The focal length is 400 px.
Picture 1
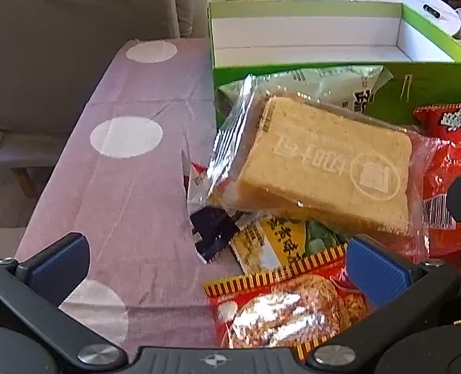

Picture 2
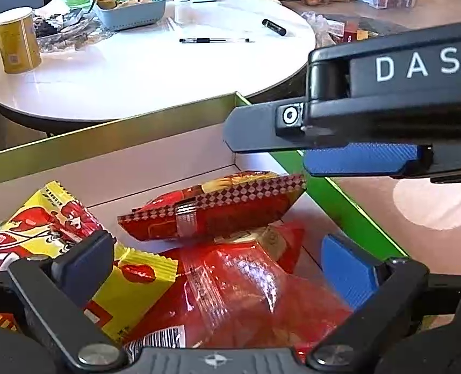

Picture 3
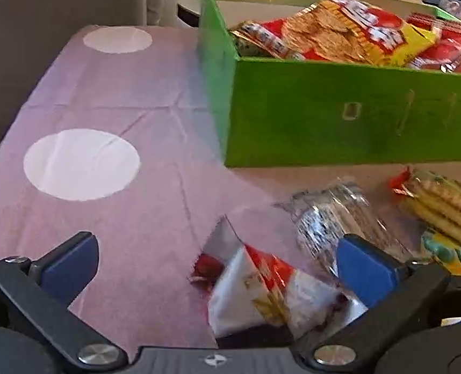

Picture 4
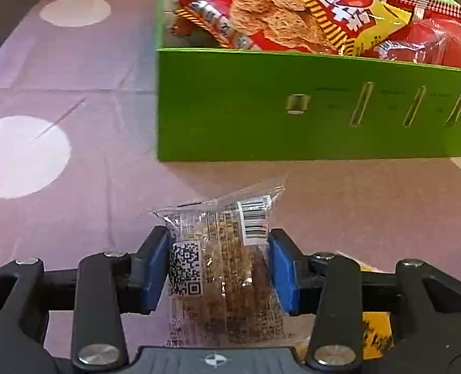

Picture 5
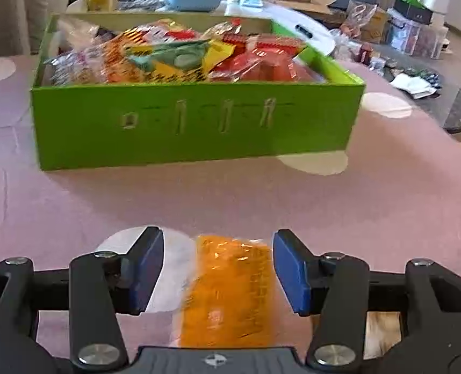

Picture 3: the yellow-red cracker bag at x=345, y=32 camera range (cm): 25.5
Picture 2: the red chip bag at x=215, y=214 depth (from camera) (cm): 19.4
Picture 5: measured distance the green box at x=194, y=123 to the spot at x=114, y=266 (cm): 21.2
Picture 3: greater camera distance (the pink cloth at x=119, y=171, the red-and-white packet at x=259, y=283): pink cloth
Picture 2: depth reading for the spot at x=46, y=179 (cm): 25.6
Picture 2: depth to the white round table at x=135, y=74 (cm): 67.3
